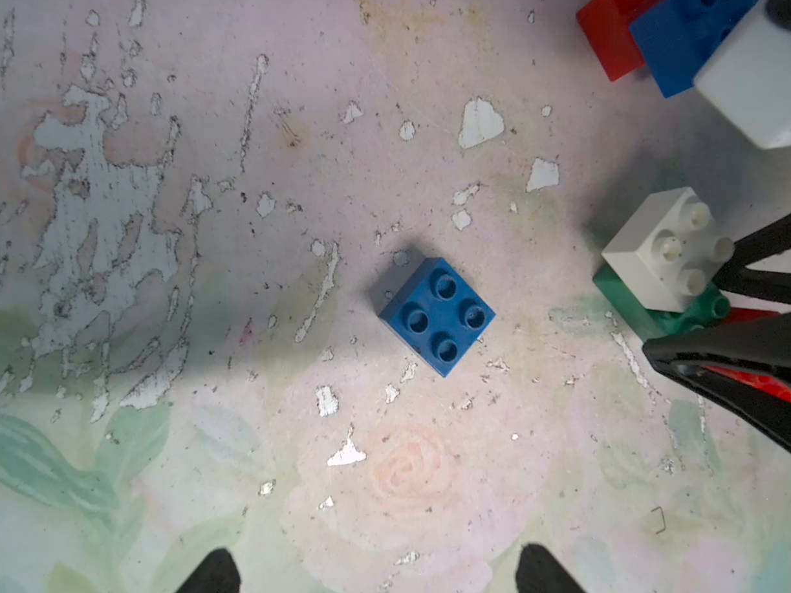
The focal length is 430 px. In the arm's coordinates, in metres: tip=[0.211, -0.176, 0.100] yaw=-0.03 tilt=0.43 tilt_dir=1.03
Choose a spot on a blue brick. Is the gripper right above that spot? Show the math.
Blue brick: at (435, 314)
Where the gripper would land: (329, 414)
Offset right in the image ≈ 0.039 m
Offset up in the image ≈ 0.040 m
Image right, in the arm's axes = (cos(yaw), sin(yaw)) = (cos(-0.03), sin(-0.03)) = (1.000, -0.030)
Image up, in the arm's axes = (-sin(yaw), cos(yaw)) = (0.030, 1.000)
Move = offset right × image right + offset up × image up = 0.039 × (1.000, -0.030) + 0.040 × (0.030, 1.000) = (0.040, 0.039) m
Target = tip + move = (0.211, -0.176) + (0.040, 0.039) = (0.251, -0.137) m
Length of the move = √(0.040² + 0.039²) = 0.056 m
Lined up (within 0.02 m)? 0.056 ≥ 0.02, so no
